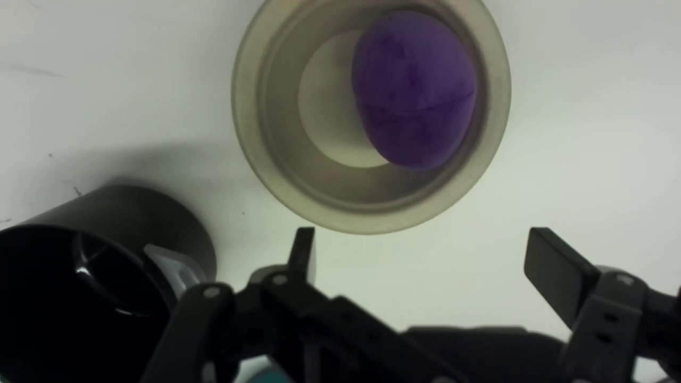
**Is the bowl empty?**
No, it isn't.

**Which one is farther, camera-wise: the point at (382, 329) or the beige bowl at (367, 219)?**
The beige bowl at (367, 219).

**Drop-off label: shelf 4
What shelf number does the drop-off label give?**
The label gives shelf 4.

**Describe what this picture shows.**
A robot gripper is over a white surface with a beige bowl holding a rounded purple object, and a black cup-like container lies at the lower left.

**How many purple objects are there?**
There is one purple object.

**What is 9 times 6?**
It's 54.

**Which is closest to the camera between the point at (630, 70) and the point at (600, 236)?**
The point at (630, 70).

